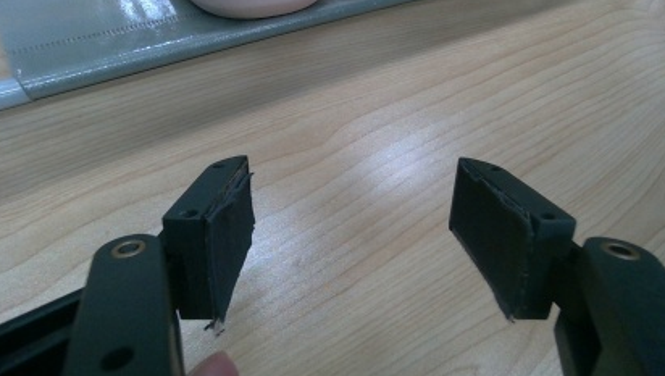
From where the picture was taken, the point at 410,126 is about 20 centimeters away.
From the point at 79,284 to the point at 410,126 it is 17 centimeters.
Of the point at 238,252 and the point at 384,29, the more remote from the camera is the point at 384,29.
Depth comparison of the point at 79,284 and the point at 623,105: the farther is the point at 623,105.
